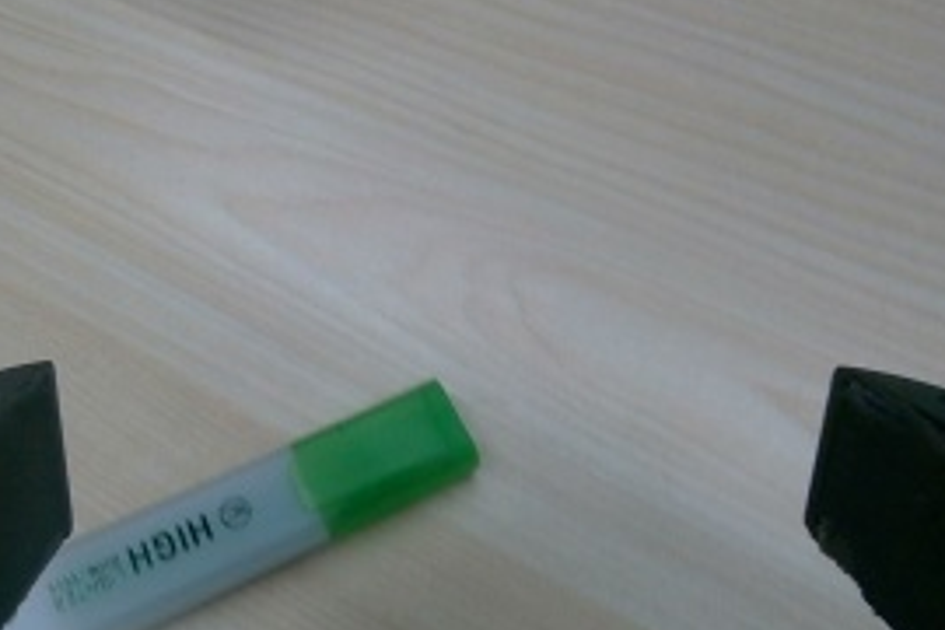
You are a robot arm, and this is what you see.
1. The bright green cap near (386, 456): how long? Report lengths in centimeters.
Roughly 4 centimeters.
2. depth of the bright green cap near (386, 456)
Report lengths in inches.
Looks like 7 inches.
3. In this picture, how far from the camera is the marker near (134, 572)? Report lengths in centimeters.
16 centimeters, roughly.
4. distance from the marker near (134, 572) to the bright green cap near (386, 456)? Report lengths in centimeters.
Somewhere around 6 centimeters.
